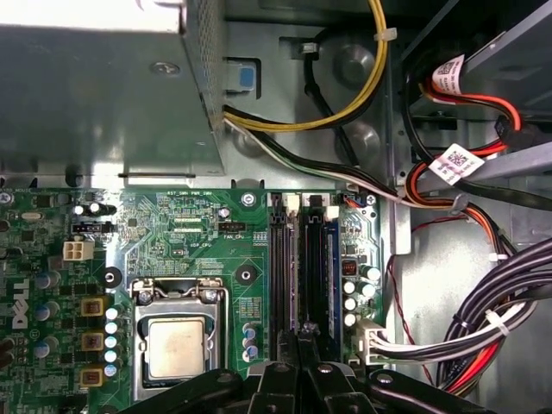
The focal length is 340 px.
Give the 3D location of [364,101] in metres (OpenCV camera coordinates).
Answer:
(0.042, -0.051, 0.159)

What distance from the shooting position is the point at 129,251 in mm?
190

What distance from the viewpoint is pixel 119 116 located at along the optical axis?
0.324 feet

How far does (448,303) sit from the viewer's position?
22.4 centimetres

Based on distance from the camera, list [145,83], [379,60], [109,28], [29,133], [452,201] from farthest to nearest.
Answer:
[452,201], [379,60], [29,133], [145,83], [109,28]

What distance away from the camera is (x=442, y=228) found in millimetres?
225

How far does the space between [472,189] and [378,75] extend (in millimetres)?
64

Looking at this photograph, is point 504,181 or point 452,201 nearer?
point 504,181

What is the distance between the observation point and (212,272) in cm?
19.4

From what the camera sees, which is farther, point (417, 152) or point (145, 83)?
point (417, 152)

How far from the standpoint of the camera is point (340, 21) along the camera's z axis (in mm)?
214

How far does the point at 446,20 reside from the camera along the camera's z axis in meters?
0.169

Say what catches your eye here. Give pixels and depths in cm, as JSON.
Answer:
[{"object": "seated stick", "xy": [330, 267], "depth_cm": 18.4}, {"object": "green board", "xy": [172, 233], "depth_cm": 19.4}]

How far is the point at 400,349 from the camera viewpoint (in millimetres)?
165

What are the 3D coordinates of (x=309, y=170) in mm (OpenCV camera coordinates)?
(20, -24, 200)

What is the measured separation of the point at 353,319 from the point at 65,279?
0.526 ft

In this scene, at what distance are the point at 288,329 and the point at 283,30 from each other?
184 mm

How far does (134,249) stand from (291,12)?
0.169 m
